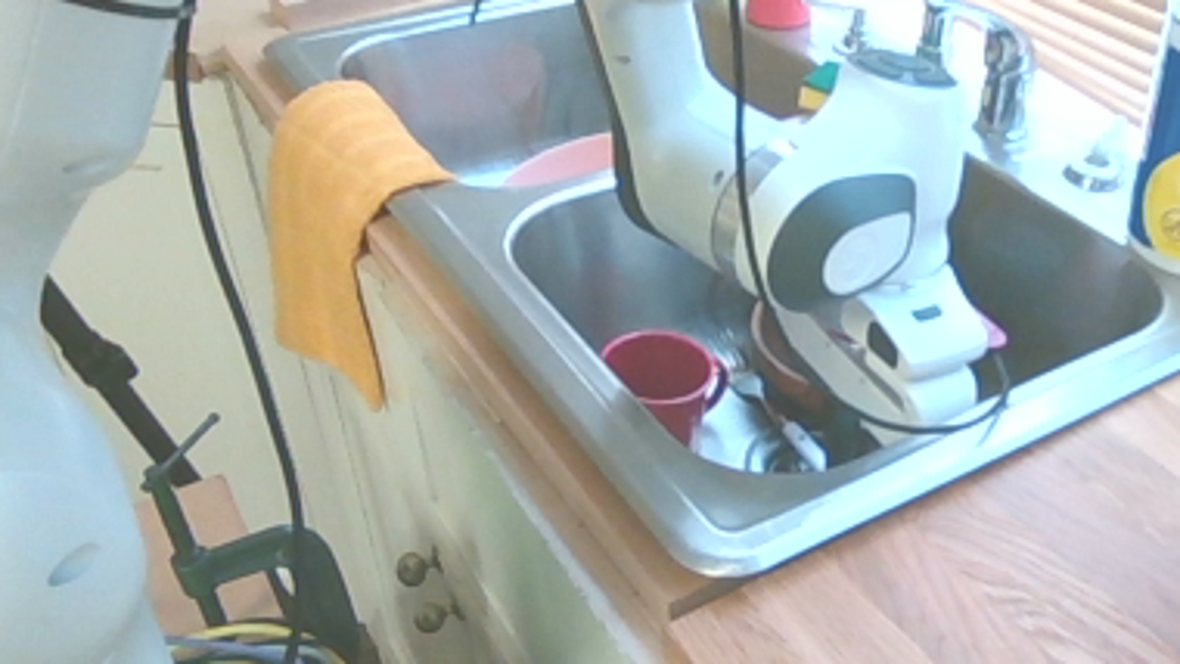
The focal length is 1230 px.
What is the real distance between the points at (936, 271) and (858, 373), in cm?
9.6
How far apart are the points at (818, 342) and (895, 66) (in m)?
0.236
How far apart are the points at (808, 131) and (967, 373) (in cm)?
19.2
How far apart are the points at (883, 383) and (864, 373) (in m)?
0.019
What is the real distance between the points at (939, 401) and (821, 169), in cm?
17.9
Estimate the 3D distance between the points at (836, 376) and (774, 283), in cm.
19.6
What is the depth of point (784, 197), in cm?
66.1
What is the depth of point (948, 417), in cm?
76.8
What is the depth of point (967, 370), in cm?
77.2
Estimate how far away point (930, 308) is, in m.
0.767
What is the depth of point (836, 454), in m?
0.902
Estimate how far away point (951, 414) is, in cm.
76.9
